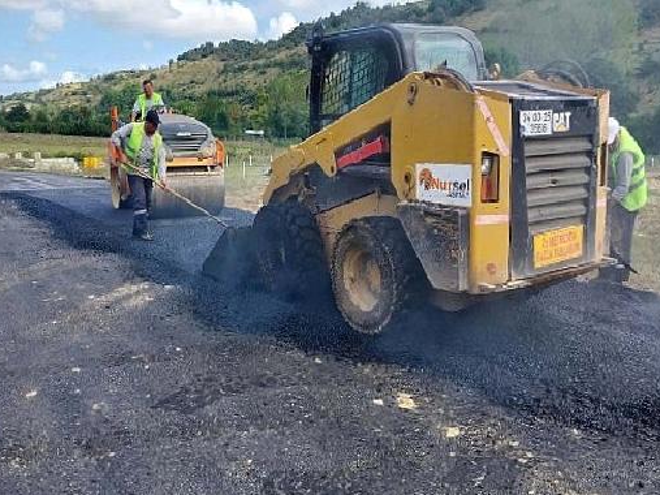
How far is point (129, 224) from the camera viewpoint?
10.4 metres

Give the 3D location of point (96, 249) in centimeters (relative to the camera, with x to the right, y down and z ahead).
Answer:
(-259, 2, 856)

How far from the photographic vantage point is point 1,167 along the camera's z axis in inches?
1214

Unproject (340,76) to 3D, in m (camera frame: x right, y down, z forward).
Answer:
(0.08, -1.32, 6.03)

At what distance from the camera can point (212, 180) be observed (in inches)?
425

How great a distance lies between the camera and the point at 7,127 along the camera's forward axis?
227 feet

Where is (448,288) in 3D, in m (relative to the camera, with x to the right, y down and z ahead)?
(0.70, 0.24, 4.64)

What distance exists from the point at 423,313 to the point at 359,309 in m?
0.45

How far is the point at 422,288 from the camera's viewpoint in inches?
199

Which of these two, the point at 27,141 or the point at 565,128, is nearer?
the point at 565,128

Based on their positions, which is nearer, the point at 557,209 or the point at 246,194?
the point at 557,209

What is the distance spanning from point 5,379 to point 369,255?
7.96ft

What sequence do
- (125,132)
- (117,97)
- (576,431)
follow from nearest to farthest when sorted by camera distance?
(576,431) → (125,132) → (117,97)

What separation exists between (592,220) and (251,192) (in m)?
10.4

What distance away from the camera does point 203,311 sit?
592 cm

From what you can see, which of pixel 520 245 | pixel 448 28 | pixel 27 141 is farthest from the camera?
pixel 27 141

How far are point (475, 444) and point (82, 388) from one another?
7.29ft

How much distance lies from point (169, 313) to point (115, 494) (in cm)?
277

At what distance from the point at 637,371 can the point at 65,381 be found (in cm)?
330

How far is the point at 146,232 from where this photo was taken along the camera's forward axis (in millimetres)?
9188

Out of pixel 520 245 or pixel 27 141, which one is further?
pixel 27 141

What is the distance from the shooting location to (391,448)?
360 centimetres

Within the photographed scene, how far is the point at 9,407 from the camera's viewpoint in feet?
13.5
